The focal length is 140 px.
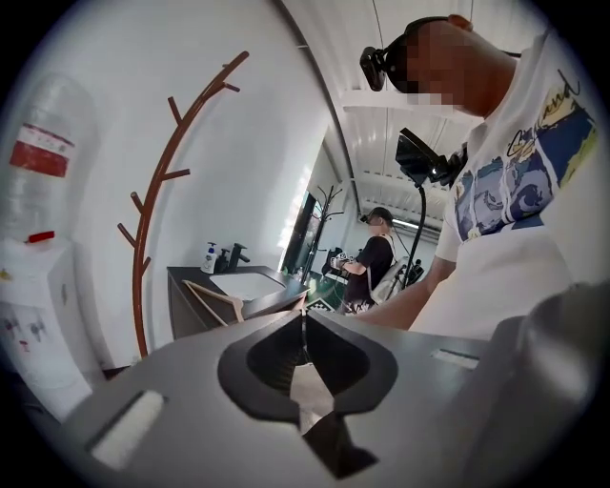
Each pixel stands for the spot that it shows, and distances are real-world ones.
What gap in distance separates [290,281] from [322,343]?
1034mm

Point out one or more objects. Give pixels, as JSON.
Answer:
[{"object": "hanger", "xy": [214, 296]}]

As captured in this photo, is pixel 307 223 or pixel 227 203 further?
pixel 307 223

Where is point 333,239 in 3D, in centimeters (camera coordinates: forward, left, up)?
(331.9, -65.0, 6.4)

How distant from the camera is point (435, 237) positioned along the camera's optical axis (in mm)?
3933

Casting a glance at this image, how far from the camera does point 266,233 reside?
1.172 m

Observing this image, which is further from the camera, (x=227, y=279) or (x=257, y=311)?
(x=227, y=279)

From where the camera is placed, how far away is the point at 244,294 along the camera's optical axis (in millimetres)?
656

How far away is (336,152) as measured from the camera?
213.5cm

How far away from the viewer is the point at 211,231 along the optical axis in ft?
2.413

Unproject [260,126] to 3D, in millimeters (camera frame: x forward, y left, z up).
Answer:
(771, 292, 764)

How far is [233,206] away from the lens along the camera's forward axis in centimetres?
81.9

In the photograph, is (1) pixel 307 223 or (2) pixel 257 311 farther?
(1) pixel 307 223

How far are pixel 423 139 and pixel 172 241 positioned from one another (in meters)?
2.824

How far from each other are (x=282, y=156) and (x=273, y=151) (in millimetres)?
122

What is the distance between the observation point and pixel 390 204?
12.677ft

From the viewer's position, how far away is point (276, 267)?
145.1 cm

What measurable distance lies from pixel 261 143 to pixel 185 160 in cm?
51.5
